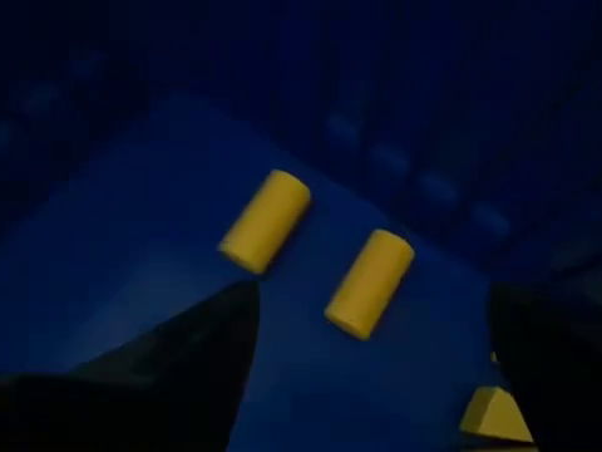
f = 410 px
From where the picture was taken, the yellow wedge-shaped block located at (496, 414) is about 20.0 cm away.
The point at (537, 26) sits 12.6 cm from the camera.
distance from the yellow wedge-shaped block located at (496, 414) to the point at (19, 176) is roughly 31.4 cm
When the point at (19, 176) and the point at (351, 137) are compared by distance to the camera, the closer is the point at (351, 137).
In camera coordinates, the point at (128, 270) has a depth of 26.1 cm.
